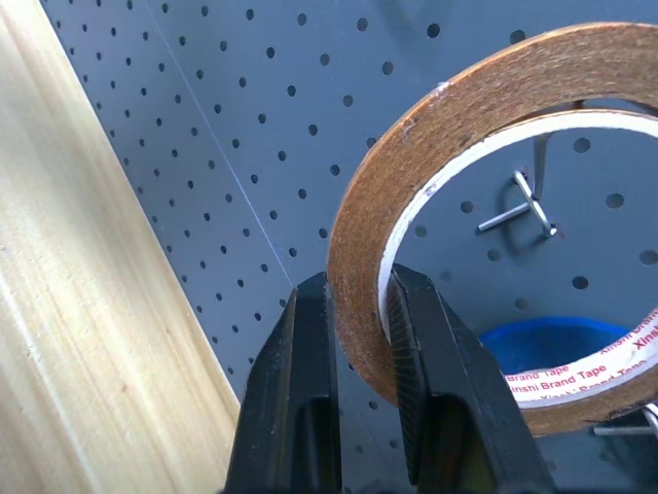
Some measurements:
i need the depth for the small two-prong hook seen at x=517, y=211
Use millimetres. Just the number. Answer: 165
i need the depth for the spot at pixel x=621, y=109
Use millimetres. Just the number. Answer: 83
i need the depth for the spot at pixel x=102, y=100
Use millimetres. Just the number. Answer: 294
i need the depth for the spot at pixel x=369, y=261
Use millimetres. Just the number. Answer: 95
i need the depth for the spot at pixel x=55, y=438
Use millimetres. Just the number. Answer: 209
